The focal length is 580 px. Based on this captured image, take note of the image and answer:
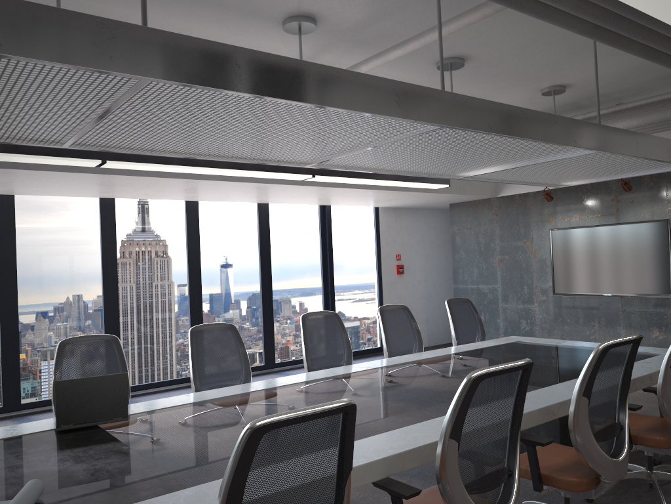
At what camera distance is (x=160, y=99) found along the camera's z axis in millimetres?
2490

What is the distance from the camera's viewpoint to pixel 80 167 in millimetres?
5440

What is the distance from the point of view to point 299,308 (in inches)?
362

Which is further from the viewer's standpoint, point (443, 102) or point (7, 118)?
point (443, 102)

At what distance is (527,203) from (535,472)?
6.36 metres

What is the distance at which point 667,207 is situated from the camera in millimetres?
7182

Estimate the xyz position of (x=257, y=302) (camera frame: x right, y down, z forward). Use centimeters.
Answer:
(-118, 75, 873)

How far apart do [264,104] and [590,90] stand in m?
4.97

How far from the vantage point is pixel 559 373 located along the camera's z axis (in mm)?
4083

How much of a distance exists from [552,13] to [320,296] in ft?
22.6

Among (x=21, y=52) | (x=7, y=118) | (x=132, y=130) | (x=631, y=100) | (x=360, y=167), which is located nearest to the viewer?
(x=21, y=52)

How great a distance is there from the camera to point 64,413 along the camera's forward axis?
3.11 metres

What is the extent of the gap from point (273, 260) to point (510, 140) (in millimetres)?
5684

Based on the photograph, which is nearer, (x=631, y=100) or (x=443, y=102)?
(x=443, y=102)

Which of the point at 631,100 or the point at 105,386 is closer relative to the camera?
the point at 105,386

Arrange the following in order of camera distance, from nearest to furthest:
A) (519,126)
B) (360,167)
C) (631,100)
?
(519,126)
(360,167)
(631,100)

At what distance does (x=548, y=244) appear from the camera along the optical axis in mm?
8492

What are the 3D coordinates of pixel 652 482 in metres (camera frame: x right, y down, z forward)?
(2.01, 1.46, 3.69)

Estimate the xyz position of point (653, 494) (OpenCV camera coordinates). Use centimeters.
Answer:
(206, 157, 376)

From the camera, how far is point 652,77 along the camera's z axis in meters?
5.95

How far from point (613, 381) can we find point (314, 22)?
10.0ft

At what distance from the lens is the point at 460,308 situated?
6.15 metres

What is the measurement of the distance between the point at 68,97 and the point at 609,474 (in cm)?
304
